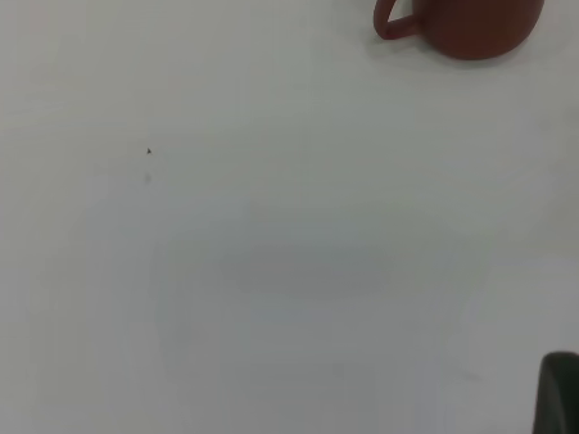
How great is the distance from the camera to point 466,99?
1.818ft

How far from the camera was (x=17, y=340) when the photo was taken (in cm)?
49.3

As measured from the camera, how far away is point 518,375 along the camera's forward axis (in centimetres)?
46.3

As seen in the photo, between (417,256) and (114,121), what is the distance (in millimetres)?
232

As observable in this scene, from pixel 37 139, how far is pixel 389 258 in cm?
25.7

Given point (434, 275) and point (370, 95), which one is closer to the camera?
point (434, 275)

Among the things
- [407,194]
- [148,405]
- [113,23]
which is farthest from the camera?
[113,23]

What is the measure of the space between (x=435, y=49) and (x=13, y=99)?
30.4 centimetres

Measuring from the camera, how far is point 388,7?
54.4cm

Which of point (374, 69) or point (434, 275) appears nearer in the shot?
point (434, 275)

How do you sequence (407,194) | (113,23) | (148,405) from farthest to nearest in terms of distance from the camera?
(113,23) → (407,194) → (148,405)

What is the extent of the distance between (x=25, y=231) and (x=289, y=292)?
178mm

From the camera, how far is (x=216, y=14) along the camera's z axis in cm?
60.1

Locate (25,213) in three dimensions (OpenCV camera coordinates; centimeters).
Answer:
(-17.3, -0.2, 53.3)

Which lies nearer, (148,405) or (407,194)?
(148,405)

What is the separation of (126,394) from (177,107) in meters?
0.206

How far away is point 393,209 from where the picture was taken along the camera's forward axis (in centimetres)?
51.8

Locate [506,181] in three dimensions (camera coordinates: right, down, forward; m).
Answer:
(0.146, -0.024, 0.522)

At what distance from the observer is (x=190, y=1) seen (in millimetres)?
608

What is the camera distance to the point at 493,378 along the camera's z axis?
0.463 metres

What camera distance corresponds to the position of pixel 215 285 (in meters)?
0.501

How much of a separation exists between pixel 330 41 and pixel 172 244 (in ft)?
0.638

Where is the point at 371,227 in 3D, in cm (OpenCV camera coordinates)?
(5.4, 0.7, 51.3)
